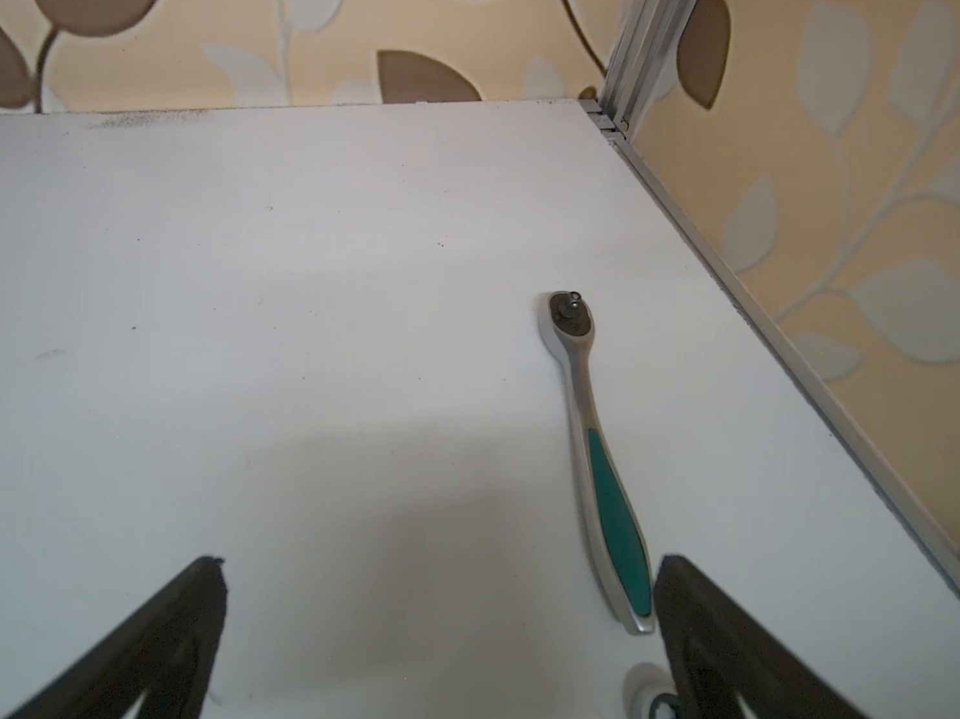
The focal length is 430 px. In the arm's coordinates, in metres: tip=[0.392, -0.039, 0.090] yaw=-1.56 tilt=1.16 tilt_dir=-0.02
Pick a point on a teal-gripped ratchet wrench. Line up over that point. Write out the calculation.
Teal-gripped ratchet wrench: pixel (593, 442)
Going straight down, the gripper lands at: (416, 649)
Error right in the picture ≈ 0.087 m
Error up in the picture ≈ 0.084 m
Picture right, in the arm's axes = (cos(yaw), sin(yaw)) = (cos(-1.56), sin(-1.56)) = (0.011, -1.000)
Picture up, in the arm's axes = (-sin(yaw), cos(yaw)) = (1.000, 0.011)
Move = error right * picture right + error up * picture up = 0.087 * (0.011, -1.000) + 0.084 * (1.000, 0.011) = (0.085, -0.086) m
Target = tip + move = (0.392, -0.039) + (0.085, -0.086) = (0.477, -0.125) m
Distance to move = sqrt(0.085^2 + (-0.086)^2) = 0.121 m
Already lined up (within 0.02 m)? 0.121 >= 0.02, so no
